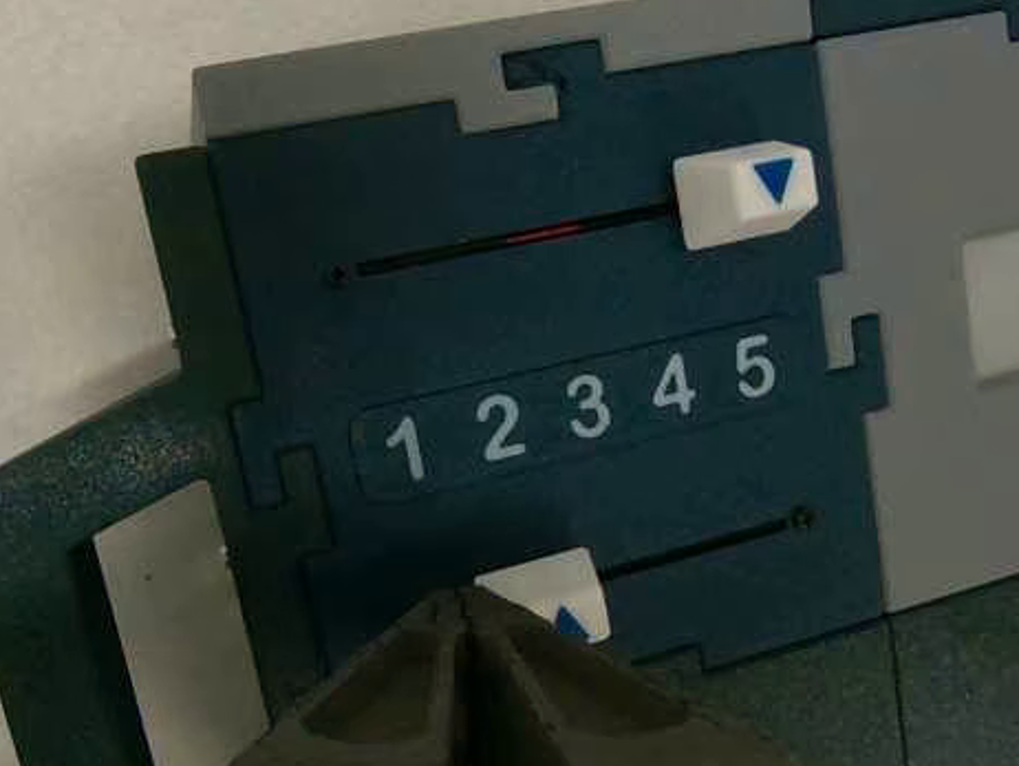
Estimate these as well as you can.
Prompt: Which horizontal direction in the image must a gripper holding the bottom slider located at (545, 583) go to deliver it to the top slider located at (742, 193), right or left?
Response: Right

Prompt: With zero at the image's left edge, would a horizontal ruler reading at the bottom slider located at (545, 583) exceed one at the top slider located at (742, 193)?
Response: No

